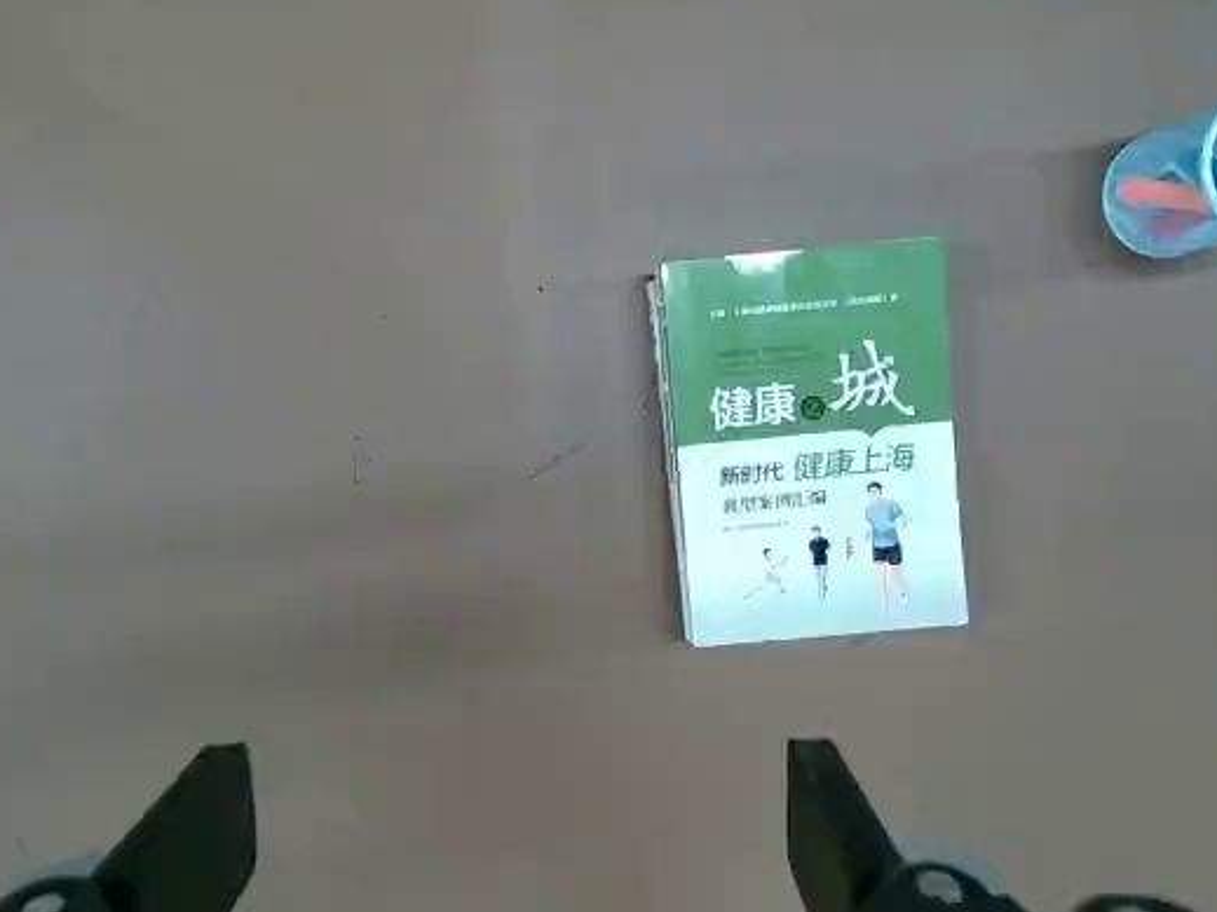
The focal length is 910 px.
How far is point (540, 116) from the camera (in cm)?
58.7
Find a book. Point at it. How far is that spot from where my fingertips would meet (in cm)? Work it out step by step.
Where the fingertips would meet: pixel (527, 746), depth ~ 15.6 cm
Book: pixel (805, 406), depth ~ 55.6 cm
Forward = object depth - fingertip depth = 55.6 - 15.6 = 40.0 cm
Right of the fingertips ~ 14.8 cm
Down from the fingertips ~ -6.8 cm
Straight-line distance = sqrt(forward**2 + right**2 + down**2) = sqrt(40.0**2 + 14.8**2 + (-6.8)**2) = 43.2 cm
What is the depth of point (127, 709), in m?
0.61
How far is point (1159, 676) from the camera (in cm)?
61.0
